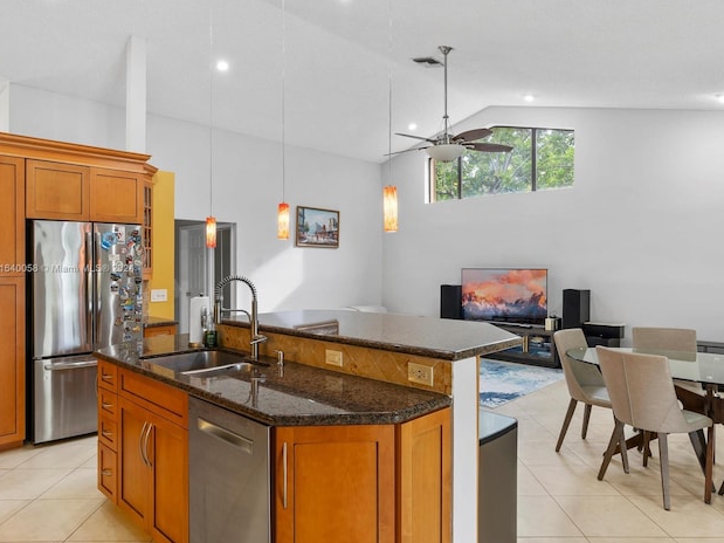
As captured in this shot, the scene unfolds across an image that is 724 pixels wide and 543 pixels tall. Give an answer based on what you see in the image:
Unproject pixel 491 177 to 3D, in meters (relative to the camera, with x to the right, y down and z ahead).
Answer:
(2.09, -1.52, 7.91)

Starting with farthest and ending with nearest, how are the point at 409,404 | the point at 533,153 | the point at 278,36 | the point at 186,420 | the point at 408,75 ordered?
1. the point at 533,153
2. the point at 408,75
3. the point at 278,36
4. the point at 186,420
5. the point at 409,404

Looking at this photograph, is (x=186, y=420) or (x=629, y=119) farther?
(x=629, y=119)

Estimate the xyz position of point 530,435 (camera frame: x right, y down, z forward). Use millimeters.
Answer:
(1398, 1364, 4086)

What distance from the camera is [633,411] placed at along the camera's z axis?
3001mm

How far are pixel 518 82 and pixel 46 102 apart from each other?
538 cm

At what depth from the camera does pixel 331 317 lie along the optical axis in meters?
3.01

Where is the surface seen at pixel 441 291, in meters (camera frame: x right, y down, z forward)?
(1.30, 0.33, 8.04)

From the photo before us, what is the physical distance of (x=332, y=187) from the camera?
837cm

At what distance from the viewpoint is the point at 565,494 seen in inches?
119

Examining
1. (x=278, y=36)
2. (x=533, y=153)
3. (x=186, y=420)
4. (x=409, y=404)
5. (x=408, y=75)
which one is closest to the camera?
(x=409, y=404)

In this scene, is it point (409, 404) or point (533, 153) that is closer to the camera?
point (409, 404)

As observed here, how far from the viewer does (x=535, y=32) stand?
4234 millimetres

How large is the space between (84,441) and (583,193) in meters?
6.64

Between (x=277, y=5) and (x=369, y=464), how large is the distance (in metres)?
4.37

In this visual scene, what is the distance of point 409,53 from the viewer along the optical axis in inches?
211

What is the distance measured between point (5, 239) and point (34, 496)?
1.83 meters

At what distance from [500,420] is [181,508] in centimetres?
145

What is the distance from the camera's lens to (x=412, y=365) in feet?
6.39

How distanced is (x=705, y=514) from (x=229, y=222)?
235 inches

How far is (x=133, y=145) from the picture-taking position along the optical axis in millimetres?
4649

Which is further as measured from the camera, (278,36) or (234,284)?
(234,284)

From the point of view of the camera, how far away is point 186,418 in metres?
2.04
